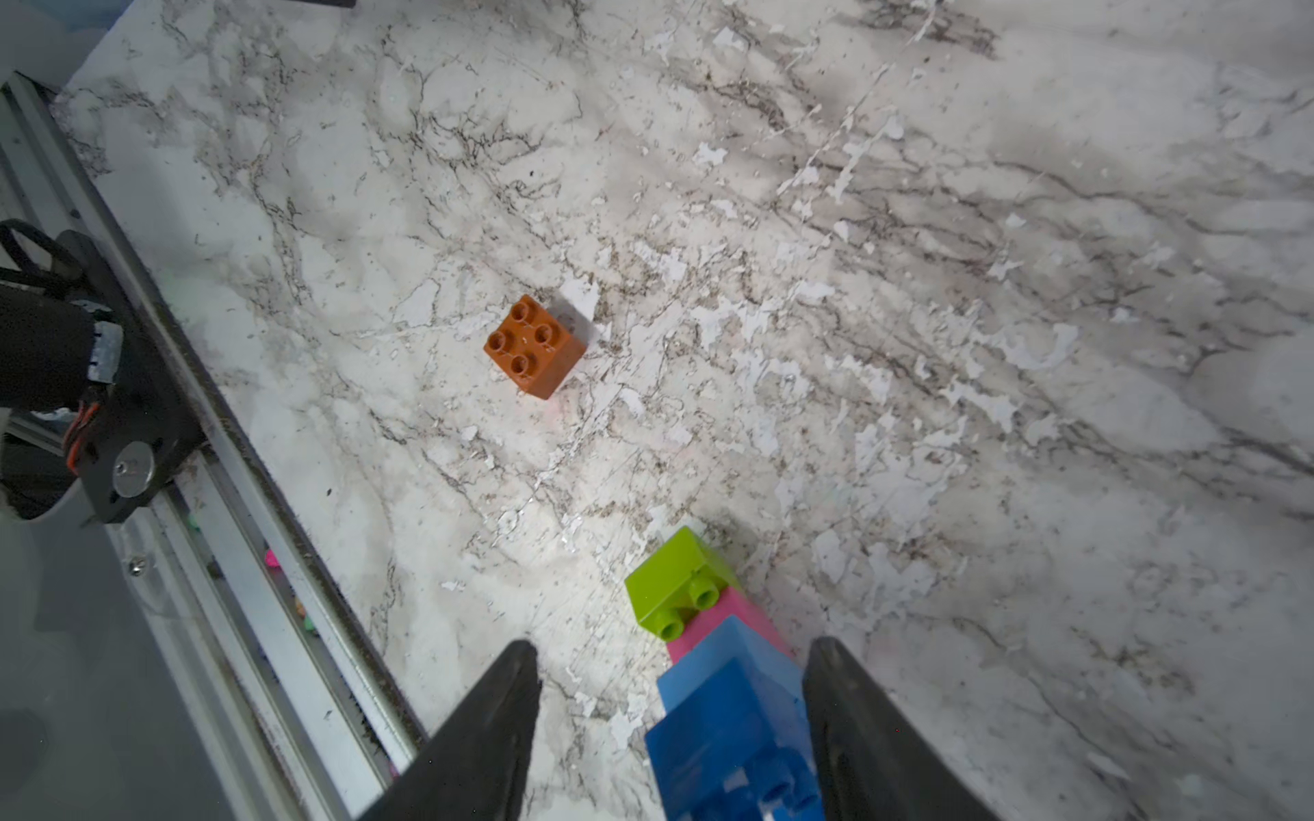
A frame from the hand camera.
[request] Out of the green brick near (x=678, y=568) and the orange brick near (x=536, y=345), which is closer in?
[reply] green brick
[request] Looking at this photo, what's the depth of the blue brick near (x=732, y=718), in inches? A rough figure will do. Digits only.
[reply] 4
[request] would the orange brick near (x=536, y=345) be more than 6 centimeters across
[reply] No
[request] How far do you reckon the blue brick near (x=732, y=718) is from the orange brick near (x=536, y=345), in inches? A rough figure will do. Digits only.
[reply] 6
